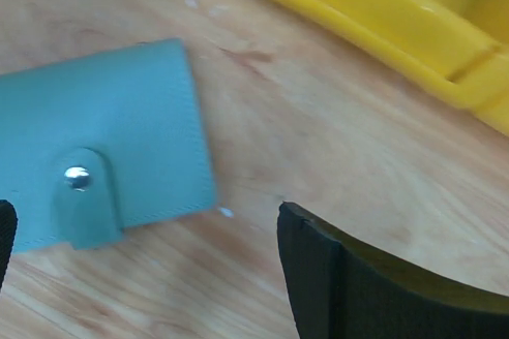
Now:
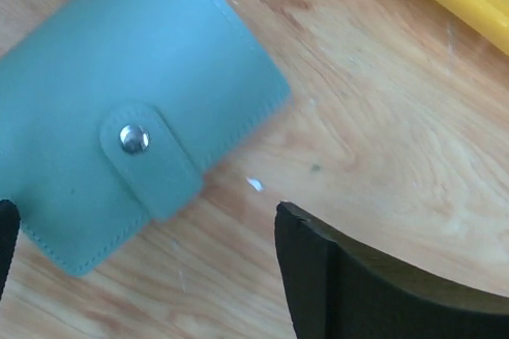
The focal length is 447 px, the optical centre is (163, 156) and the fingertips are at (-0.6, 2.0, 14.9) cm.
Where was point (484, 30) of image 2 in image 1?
[415, 79]
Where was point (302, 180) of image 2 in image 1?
[269, 208]
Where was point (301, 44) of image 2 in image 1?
[264, 92]
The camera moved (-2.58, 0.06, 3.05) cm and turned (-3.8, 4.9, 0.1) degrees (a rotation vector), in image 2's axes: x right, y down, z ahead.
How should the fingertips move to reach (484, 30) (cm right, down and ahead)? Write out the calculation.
In image 1: (415, 79)
Lens distortion: small
With the camera's turn undone = (415, 79) rotated by (3.8, -4.9, -0.1) degrees = (370, 52)
Disparity in x = 370 - 484 = -114 px
Pixels from centre = 370 - 163 = 207 px
Depth = (focal length * move right - pixels from centre * move ahead) / disparity = (447 * (-2.58) - 207 * 3.05) / (-114) = (-1153.26 - 631.35) / (-114) = -1784.61 / (-114) = 15.7 cm
Right of the camera ≈ 11.5 cm
Down from the camera ≈ -4.5 cm
Offset = (right, down, depth) - fingertips = (11.5, -4.5, 15.7) - (-0.6, 2.0, 14.9) = (12.1, -6.5, 0.8) cm
Is that point where the fingertips would close? no
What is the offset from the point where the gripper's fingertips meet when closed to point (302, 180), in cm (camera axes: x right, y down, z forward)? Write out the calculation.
In image 1: (269, 208)
Lens distortion: small
With the camera's turn undone = (269, 208) rotated by (3.8, -4.9, -0.1) degrees = (229, 177)
Disparity in x = 229 - 302 = -73 px
Pixels from centre = 229 - 163 = 66 px
Depth = (focal length * move right - pixels from centre * move ahead) / disparity = (447 * (-2.58) - 66 * 3.05) / (-73) = (-1153.26 - 201.3) / (-73) = -1354.56 / (-73) = 18.6 cm
Right of the camera = (x - centre x) * depth / focal length = (302 - 163) * 18.6 / 447 = 5.8 cm
Down from the camera = (y - centre y) * depth / focal length = (180 - 156) * 18.6 / 447 = 1.0 cm
Offset = (right, down, depth) - fingertips = (5.8, 1.0, 18.6) - (-0.6, 2.0, 14.9) = (6.4, -1.0, 3.7) cm
Is that point where the fingertips would close? no
